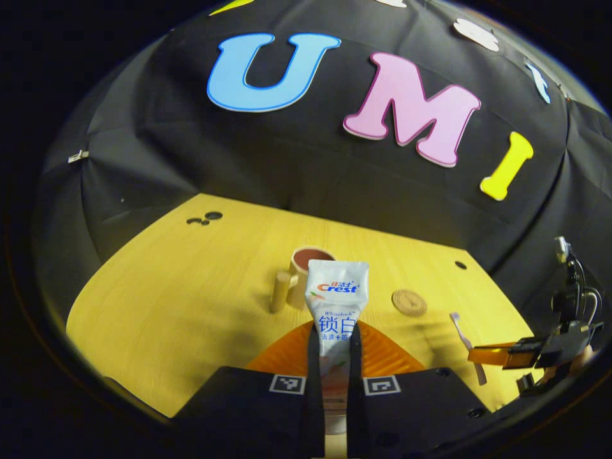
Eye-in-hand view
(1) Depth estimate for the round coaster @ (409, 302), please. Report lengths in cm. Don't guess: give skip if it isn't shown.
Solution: about 37.5 cm
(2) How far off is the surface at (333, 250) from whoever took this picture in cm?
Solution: about 51.6 cm
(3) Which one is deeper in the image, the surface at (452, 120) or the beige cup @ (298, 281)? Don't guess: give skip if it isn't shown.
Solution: the surface at (452, 120)
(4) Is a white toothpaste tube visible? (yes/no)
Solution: yes
